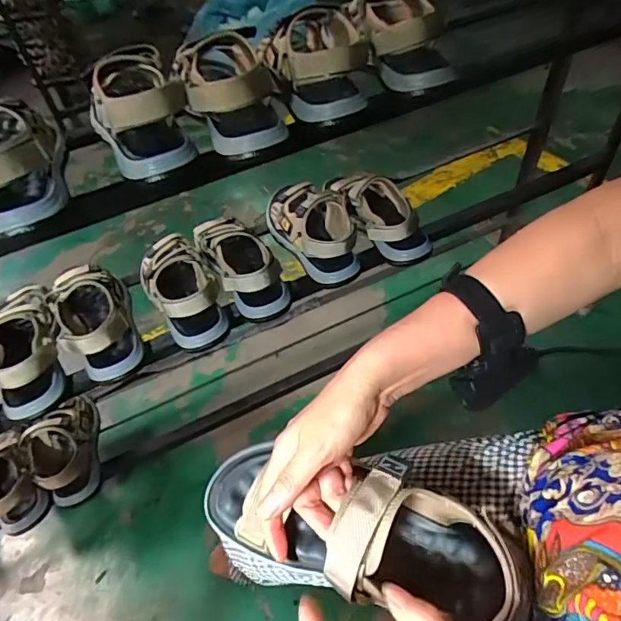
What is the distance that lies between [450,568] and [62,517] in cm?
89.8

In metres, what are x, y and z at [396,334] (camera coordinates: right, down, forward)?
(0.062, 0.017, 0.337)

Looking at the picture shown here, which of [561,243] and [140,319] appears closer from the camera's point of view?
[561,243]

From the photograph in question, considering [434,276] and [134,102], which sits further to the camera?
[434,276]

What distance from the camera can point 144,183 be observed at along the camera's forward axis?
534mm

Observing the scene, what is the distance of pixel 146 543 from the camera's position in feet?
3.124

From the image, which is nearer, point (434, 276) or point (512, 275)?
point (512, 275)

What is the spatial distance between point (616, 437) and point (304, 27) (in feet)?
2.193

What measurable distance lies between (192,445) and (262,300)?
0.435 meters

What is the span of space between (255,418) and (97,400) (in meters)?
0.358

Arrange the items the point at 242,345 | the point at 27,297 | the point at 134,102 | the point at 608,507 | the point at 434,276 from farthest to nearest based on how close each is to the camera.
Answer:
the point at 434,276, the point at 242,345, the point at 27,297, the point at 134,102, the point at 608,507

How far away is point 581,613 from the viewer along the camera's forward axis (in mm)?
296

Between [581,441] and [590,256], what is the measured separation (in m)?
0.176

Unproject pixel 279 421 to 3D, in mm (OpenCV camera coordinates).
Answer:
(-71, 254, 1063)

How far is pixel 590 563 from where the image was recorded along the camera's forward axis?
0.305m

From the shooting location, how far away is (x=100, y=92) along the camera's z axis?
532mm

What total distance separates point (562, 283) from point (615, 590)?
19.9 cm

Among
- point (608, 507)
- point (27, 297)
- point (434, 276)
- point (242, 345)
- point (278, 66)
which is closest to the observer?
point (608, 507)

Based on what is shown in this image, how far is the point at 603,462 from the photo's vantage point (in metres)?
0.357

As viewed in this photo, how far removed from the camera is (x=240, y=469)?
44.3cm

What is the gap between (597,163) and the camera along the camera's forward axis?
995 millimetres

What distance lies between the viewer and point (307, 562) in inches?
16.00

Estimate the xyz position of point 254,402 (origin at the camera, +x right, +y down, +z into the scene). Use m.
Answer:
(-0.125, 0.206, 1.031)
